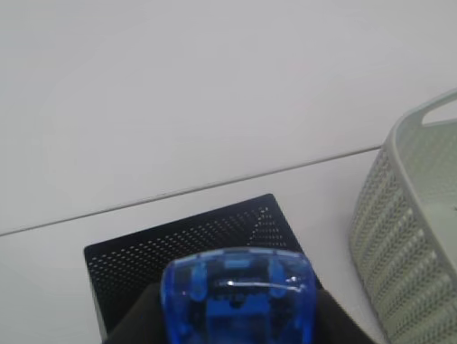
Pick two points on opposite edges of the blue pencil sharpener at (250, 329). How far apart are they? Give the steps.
True size ≈ 3.3 cm
Opposite edges: (167, 329), (312, 329)
Size in pixels = 312 - 167 = 145 px
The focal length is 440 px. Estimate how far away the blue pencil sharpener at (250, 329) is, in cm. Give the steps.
Depth = focal length · true size / size in pixels = 440 · 3.3 / 145 = 10.0 cm
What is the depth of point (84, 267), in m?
0.253
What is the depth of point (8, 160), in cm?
28.4
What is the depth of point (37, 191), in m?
0.276
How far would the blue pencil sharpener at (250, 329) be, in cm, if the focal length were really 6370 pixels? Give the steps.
Depth = focal length · true size / size in pixels = 6370 · 3.3 / 145 = 145.0 cm
